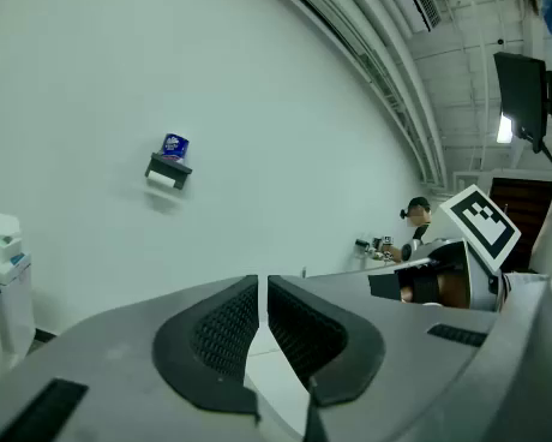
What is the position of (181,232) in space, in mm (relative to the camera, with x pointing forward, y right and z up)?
(764, -422, -62)

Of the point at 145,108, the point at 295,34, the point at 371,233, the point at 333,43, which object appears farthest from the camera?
the point at 371,233

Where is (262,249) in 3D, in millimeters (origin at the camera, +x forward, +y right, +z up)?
(1047, -78, -163)

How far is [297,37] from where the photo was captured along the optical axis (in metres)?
0.850

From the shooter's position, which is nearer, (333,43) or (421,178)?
(333,43)

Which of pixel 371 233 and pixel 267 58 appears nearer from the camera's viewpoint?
pixel 267 58

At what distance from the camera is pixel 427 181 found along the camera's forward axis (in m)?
2.898

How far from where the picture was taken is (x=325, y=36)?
98.8cm

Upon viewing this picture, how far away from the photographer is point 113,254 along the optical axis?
23.78 inches

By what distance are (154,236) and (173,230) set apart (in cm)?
8.8

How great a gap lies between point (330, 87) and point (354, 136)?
1.543 feet

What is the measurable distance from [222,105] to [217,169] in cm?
31.8

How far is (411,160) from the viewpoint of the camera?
2.478 metres

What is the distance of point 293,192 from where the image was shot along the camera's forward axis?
3.590ft

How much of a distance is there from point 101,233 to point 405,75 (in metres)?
2.427

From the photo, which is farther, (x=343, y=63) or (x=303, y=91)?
(x=343, y=63)

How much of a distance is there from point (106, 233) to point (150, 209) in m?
0.216

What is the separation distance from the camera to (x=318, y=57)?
99.1cm

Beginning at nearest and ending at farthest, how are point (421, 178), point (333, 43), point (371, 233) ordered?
point (333, 43)
point (371, 233)
point (421, 178)

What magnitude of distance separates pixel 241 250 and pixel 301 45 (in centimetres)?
140.2

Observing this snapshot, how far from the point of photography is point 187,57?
1.826ft

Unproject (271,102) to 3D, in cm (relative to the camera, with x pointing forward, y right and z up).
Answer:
(86.8, -1.6, 65.2)

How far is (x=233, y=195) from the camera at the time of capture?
868 millimetres
